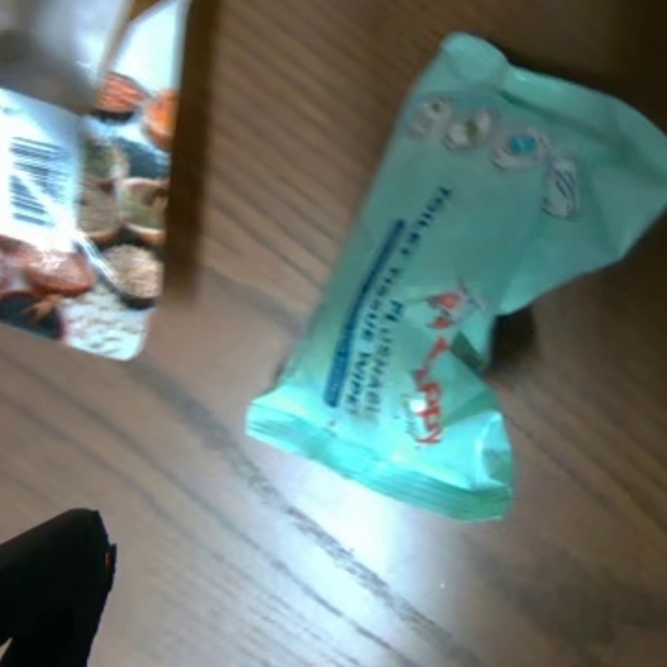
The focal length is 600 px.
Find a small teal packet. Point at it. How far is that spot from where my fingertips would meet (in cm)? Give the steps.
Where the fingertips would meet: at (390, 547), depth ~ 9.5 cm
Small teal packet: at (530, 175), depth ~ 13.2 cm
Ahead = object depth - fingertip depth = 13.2 - 9.5 = 3.7 cm
Right of the fingertips ~ 3.0 cm
Down from the fingertips ~ -6.9 cm
Total distance = sqrt(ahead**2 + right**2 + down**2) = sqrt(3.7**2 + 3.0**2 + (-6.9)**2) = 8.4 cm
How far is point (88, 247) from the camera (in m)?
0.173
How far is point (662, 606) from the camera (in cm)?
20.0
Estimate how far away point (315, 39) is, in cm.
18.0
